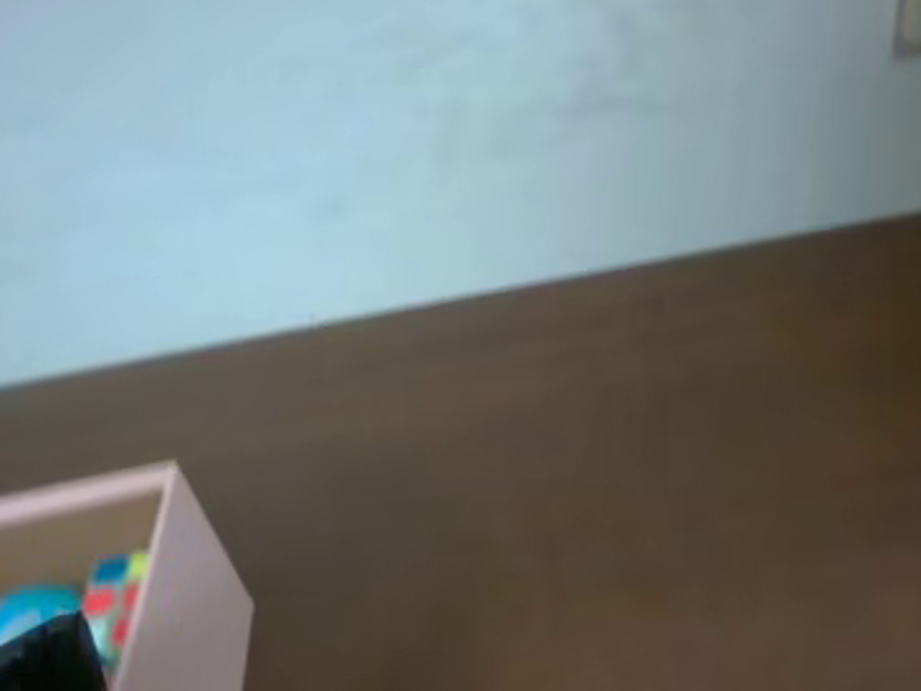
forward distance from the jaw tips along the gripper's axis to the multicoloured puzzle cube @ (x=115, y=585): 23.6 cm.
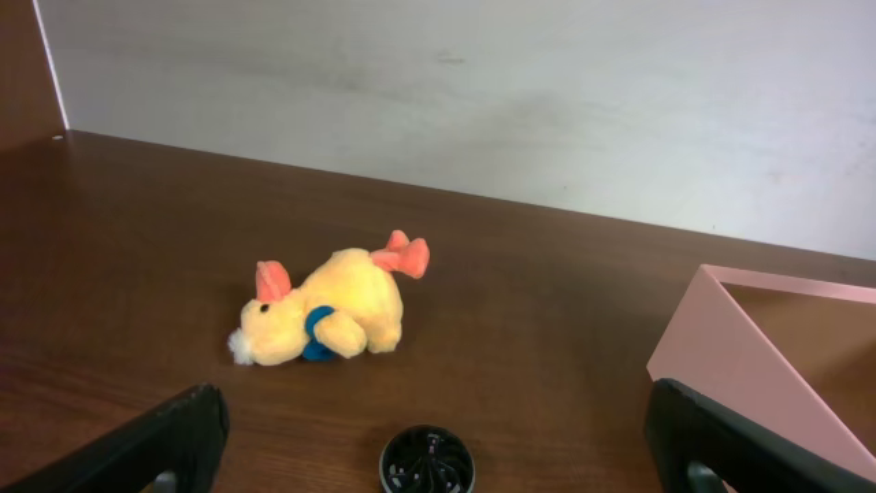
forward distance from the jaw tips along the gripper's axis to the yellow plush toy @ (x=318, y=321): 17.7 cm.
